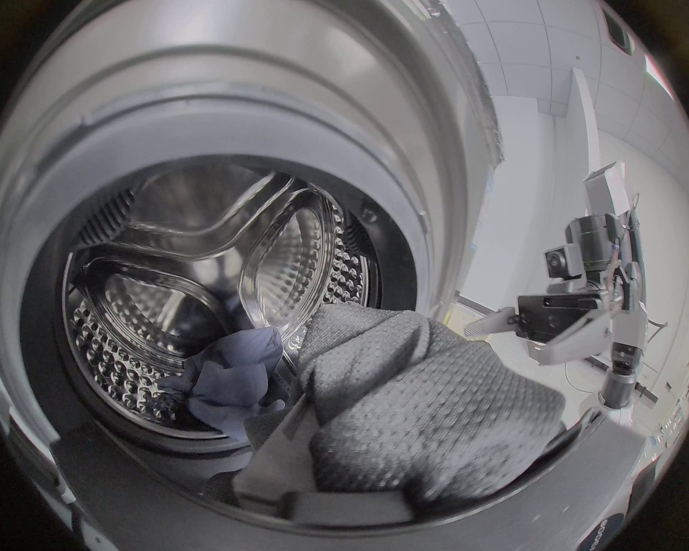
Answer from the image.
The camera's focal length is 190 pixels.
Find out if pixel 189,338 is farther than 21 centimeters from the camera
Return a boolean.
true
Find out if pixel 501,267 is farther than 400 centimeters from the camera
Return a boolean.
false
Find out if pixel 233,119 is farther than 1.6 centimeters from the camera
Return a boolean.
true
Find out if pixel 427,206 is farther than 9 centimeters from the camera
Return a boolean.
true
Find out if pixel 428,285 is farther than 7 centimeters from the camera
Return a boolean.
true
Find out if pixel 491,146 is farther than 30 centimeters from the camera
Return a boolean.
false
